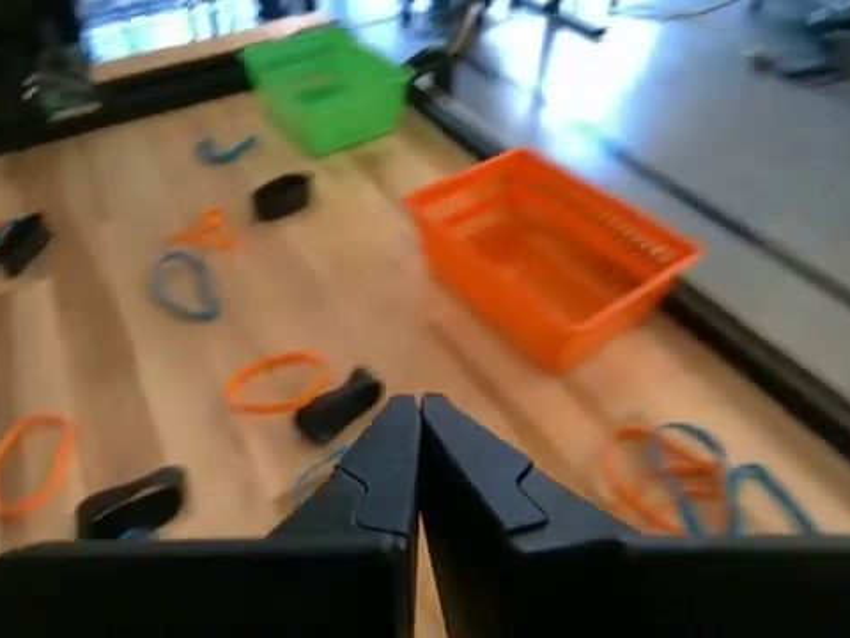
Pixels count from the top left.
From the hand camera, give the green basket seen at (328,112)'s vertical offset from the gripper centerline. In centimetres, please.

up 4.9

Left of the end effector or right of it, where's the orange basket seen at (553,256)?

right

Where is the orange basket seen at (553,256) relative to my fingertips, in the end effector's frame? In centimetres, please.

right 12.2 / down 4.7 / forward 30.8

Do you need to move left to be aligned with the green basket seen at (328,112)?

Yes.

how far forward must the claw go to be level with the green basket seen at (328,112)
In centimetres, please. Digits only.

43.3

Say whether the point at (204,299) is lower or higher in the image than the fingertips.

Higher.

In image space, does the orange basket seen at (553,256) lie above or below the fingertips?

Above.

